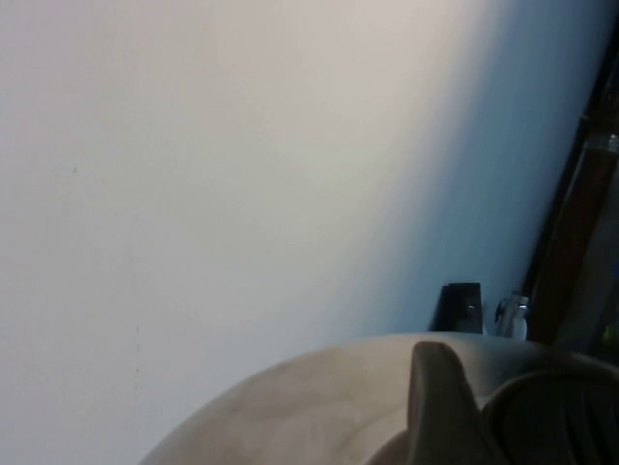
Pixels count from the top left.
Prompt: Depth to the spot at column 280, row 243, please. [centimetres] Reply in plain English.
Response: In this image, the depth of the spot at column 280, row 243 is roughly 61.9 centimetres.

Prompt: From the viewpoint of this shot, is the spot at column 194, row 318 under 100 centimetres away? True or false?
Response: True.

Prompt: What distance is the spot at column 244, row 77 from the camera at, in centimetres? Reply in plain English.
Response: The camera is separated from the spot at column 244, row 77 by 52.0 centimetres.

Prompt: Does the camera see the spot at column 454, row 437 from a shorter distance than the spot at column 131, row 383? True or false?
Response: True.

